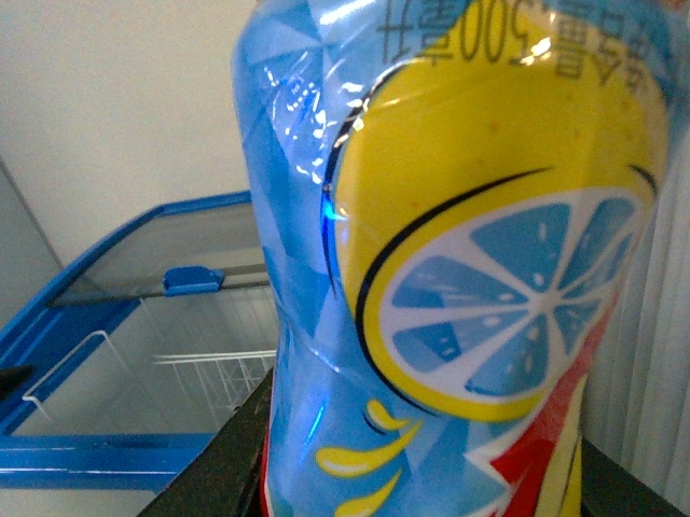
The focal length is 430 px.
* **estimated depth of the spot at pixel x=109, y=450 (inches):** 16.0
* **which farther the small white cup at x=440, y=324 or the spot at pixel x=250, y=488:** Small white cup not visible
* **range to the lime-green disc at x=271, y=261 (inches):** Not in this picture
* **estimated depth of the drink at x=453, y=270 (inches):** 2.3
